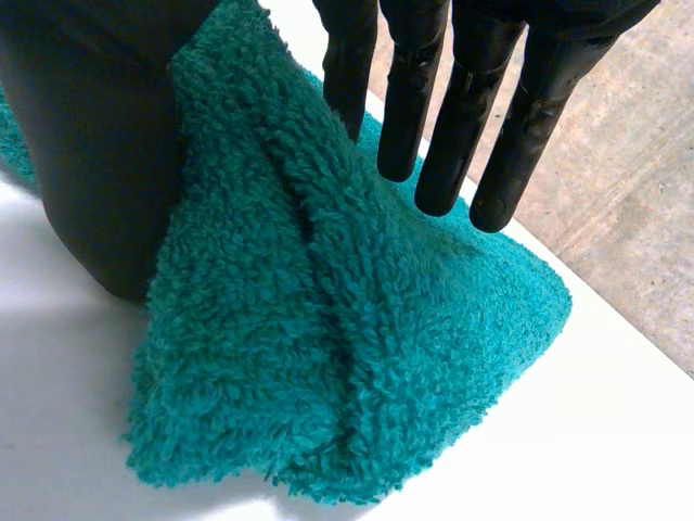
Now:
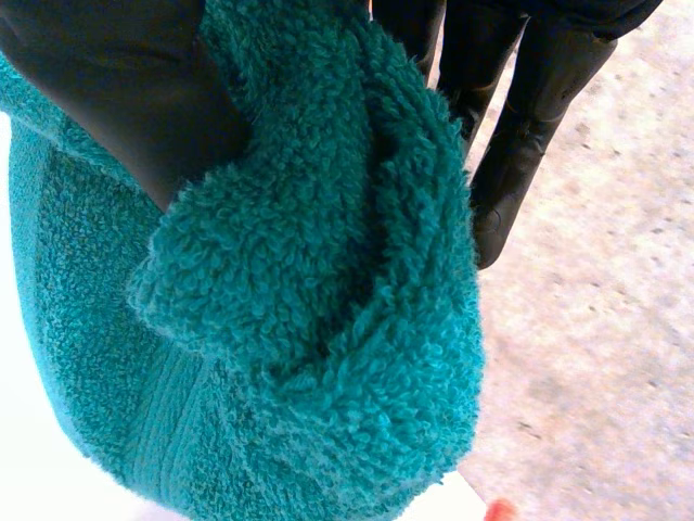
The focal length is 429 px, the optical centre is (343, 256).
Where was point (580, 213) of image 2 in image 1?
out of view
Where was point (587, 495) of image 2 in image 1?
out of view
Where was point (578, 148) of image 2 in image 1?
out of view
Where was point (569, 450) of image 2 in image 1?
out of view
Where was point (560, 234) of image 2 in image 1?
out of view
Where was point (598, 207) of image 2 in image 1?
out of view
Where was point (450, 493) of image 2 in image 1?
out of view
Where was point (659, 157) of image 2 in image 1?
out of view
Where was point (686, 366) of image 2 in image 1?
out of view
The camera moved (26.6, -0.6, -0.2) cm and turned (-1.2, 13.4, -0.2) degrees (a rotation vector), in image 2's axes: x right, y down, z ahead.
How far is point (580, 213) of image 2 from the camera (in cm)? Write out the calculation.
In image 1: out of view, so can't triangulate
Estimated depth ≈ 49.5 cm
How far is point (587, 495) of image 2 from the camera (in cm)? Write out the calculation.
In image 1: out of view, so can't triangulate
Estimated depth ≈ 49.1 cm
